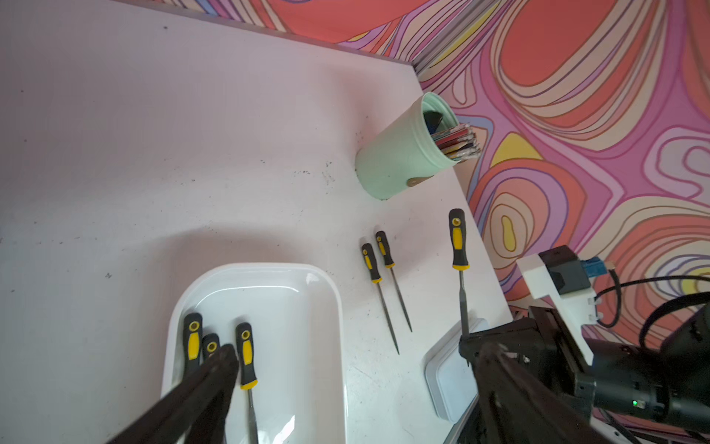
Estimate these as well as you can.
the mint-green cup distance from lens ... 38.3 cm.
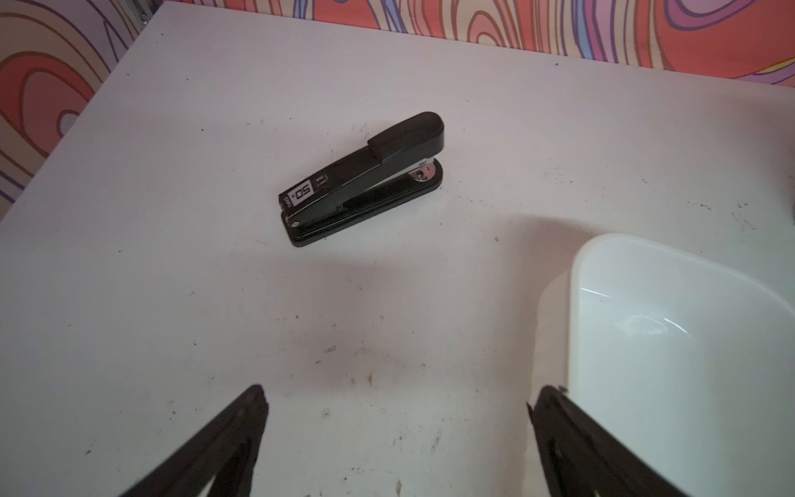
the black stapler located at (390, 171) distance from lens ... 23.0 cm.
